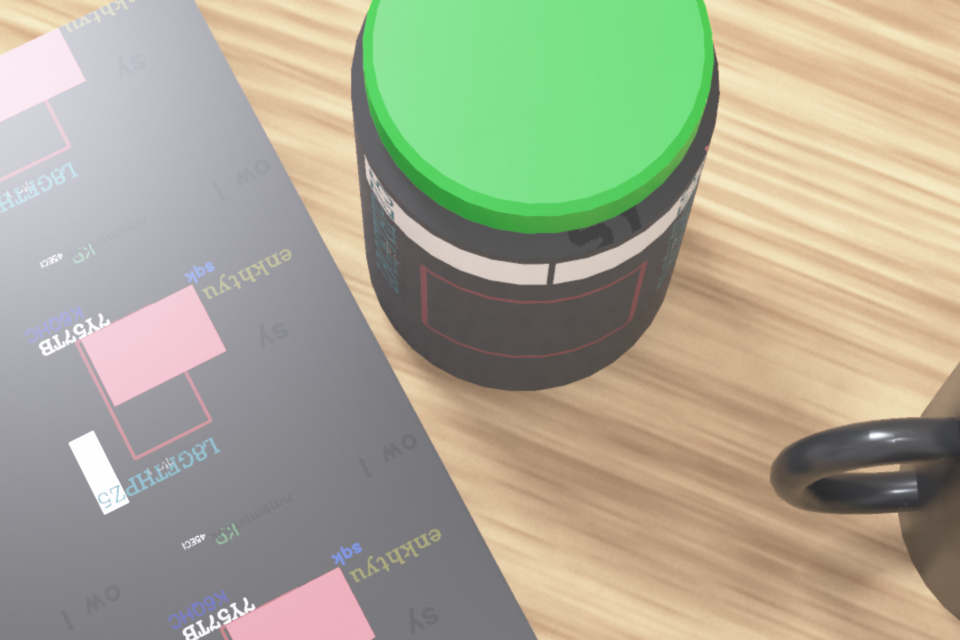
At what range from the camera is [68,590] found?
0.618 m

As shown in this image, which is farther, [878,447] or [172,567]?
[172,567]

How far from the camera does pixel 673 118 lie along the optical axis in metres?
0.521

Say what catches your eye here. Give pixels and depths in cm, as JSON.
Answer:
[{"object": "jar", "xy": [529, 175], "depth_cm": 51.7}]

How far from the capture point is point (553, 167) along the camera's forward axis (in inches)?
20.39

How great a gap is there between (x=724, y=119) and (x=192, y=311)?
0.142 meters

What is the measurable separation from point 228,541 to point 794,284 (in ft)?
0.503

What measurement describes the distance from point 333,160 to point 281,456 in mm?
80

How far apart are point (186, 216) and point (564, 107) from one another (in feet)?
0.498

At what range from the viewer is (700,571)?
0.632m

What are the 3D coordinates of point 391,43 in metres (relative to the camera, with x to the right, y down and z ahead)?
(-0.018, -0.055, 0.524)

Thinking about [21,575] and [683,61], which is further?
[21,575]

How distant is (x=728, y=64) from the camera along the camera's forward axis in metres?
0.668

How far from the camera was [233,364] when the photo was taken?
63.3 centimetres

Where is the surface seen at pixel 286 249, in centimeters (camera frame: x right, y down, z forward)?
(-4.7, -1.7, 64.1)

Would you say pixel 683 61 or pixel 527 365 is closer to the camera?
pixel 683 61

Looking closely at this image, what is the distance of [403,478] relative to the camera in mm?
626

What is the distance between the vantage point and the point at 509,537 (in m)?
0.634
